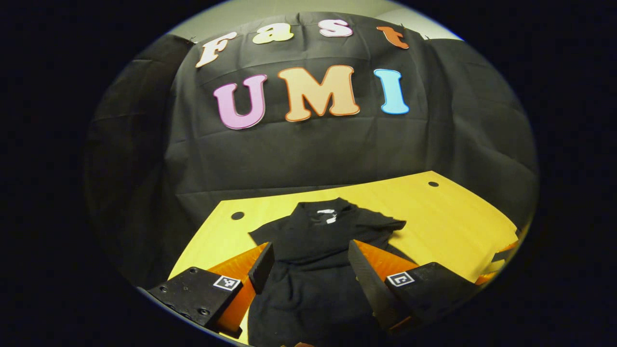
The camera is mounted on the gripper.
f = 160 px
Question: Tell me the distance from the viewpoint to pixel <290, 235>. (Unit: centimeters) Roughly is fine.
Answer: Maybe 34 cm.

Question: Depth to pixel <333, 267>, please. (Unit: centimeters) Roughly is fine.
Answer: 25 cm from the camera.

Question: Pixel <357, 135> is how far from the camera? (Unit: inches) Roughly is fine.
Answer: The camera is 27 in from pixel <357, 135>.

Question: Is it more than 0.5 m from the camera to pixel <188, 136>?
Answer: yep

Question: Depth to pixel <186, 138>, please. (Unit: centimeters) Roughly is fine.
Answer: 63 cm.

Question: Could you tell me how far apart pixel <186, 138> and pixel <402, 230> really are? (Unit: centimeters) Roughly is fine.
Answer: Approximately 106 cm.

